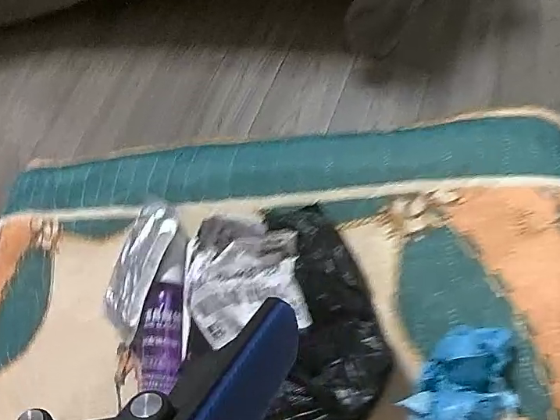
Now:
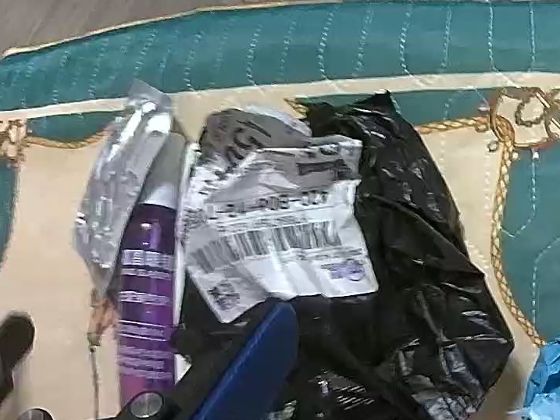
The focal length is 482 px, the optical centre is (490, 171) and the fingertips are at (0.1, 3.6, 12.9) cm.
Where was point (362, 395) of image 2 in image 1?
[304, 394]
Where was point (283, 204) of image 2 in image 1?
[251, 275]
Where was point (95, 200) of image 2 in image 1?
[122, 278]
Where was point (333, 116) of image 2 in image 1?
[281, 219]
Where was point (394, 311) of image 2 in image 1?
[324, 340]
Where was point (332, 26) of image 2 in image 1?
[281, 157]
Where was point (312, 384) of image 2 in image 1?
[276, 388]
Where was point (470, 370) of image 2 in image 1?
[367, 374]
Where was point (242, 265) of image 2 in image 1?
[227, 309]
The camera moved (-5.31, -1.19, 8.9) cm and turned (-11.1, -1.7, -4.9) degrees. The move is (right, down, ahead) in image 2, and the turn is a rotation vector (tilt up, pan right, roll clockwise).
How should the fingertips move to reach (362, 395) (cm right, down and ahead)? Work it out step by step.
In image 1: (304, 394)
Lens distortion: too large to triangulate
Estimated depth ≈ 13.8 cm
Right of the camera ≈ -4.1 cm
Down from the camera ≈ 7.1 cm
Offset = (right, down, depth) - fingertips = (-4.1, 7.1, 13.8) - (0.1, 3.6, 12.9) = (-4.2, 3.5, 0.9) cm
Is that point where the fingertips would close? no
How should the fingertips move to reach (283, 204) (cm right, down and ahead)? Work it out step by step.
In image 1: (251, 275)
Lens distortion: too large to triangulate
Estimated depth ≈ 14.3 cm
Right of the camera ≈ -6.6 cm
Down from the camera ≈ 1.1 cm
Offset = (right, down, depth) - fingertips = (-6.6, 1.1, 14.3) - (0.1, 3.6, 12.9) = (-6.7, -2.5, 1.4) cm
Is that point where the fingertips would close? no
